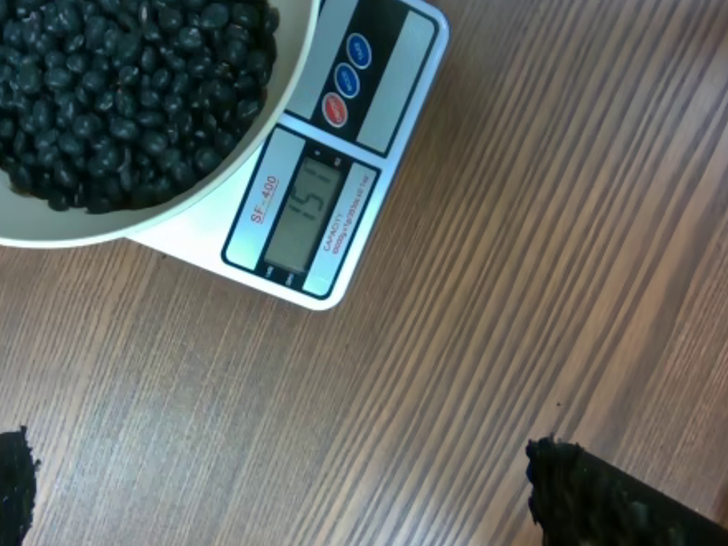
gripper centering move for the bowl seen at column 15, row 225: 9.2 cm left; 0.9 cm up.
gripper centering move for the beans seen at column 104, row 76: 7.1 cm left; 5.1 cm up.
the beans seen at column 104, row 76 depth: 20.1 cm.
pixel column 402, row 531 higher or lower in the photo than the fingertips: Lower.
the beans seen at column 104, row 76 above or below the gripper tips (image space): Above.
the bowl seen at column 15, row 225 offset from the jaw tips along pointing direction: 9.5 cm.
